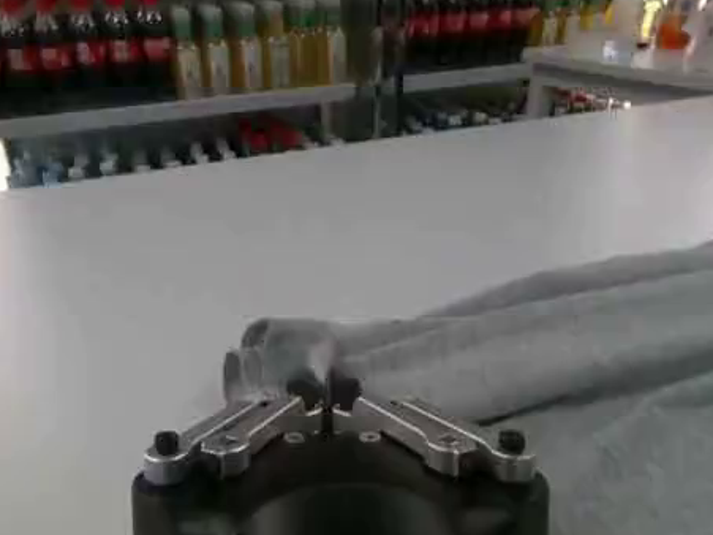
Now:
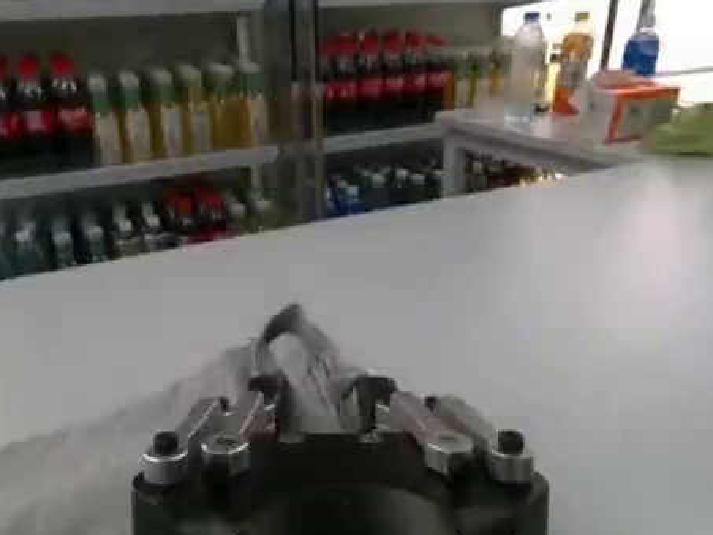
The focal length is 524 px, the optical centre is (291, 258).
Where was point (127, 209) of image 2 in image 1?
[203, 144]
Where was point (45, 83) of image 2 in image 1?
[130, 13]
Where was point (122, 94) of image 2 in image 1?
[204, 25]
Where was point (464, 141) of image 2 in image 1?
[551, 79]
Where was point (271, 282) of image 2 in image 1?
[396, 178]
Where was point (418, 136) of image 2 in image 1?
[500, 77]
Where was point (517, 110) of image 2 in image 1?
[618, 43]
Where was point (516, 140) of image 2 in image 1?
[615, 72]
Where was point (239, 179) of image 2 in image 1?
[311, 119]
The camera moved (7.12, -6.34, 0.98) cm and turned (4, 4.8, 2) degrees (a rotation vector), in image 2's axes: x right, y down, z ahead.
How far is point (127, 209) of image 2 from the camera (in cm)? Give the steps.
Same point in image 1: (203, 144)
Lens distortion: small
With the camera's turn undone = (203, 144) rotated by (-4, -4.8, -2) degrees = (155, 184)
Parallax in x = 155 - 127 = 28 px
Pixels from centre = 155 - 291 = -136 px
Depth = (focal length * move right - pixels from centre * move ahead) / parallax = (524 * 7.12 - (-136) * 0.98) / 28 = (3730.88 - (-133.28)) / 28 = 3864.16 / 28 = 138.0 cm
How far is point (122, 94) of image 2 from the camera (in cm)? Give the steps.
Same point in image 1: (204, 25)
Lens distortion: small
With the camera's turn undone = (204, 25) rotated by (-4, -4.8, -2) degrees = (154, 68)
Parallax in x = 154 - 122 = 32 px
Pixels from centre = 154 - 291 = -137 px
Depth = (focal length * move right - pixels from centre * move ahead) / parallax = (524 * 7.12 - (-137) * 0.98) / 32 = (3730.88 - (-134.26)) / 32 = 3865.14 / 32 = 120.8 cm
